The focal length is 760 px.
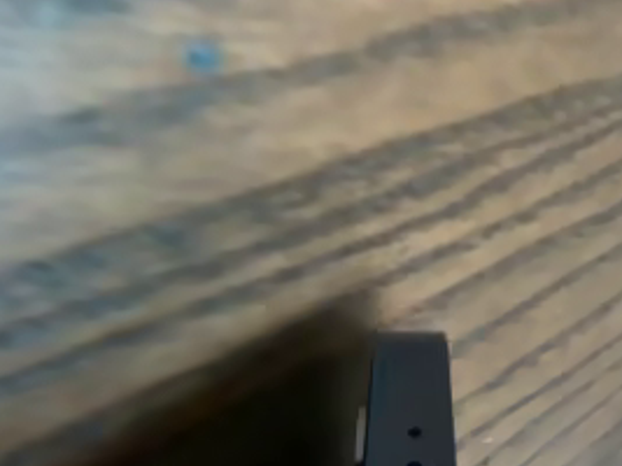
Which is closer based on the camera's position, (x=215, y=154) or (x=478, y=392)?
(x=215, y=154)

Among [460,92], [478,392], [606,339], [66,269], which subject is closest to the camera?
[66,269]

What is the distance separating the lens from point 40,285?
6.3 centimetres

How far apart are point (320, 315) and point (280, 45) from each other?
29 millimetres

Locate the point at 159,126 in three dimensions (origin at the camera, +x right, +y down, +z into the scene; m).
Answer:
(-0.012, -0.009, 0.066)

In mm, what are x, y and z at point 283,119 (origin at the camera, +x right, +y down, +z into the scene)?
(-2, -11, 74)

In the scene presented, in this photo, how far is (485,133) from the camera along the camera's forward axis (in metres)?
0.10

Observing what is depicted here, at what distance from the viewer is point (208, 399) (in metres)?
0.08

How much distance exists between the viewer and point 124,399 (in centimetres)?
7.1

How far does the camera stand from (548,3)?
0.314ft

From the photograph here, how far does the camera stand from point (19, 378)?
6.4 centimetres

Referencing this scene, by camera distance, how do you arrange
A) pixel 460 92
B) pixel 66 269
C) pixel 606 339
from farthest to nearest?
pixel 606 339 > pixel 460 92 > pixel 66 269

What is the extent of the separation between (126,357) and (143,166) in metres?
0.02

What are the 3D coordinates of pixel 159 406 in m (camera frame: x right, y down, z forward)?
(-0.014, 0.017, 0.074)

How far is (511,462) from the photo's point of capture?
12.3 centimetres

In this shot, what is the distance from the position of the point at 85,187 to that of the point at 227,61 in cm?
1.6

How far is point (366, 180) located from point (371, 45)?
0.01 metres

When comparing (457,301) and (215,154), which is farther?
(457,301)

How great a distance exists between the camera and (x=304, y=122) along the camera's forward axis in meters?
0.08

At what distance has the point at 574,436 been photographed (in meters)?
0.14

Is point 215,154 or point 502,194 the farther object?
point 502,194

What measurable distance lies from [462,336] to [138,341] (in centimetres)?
4.9
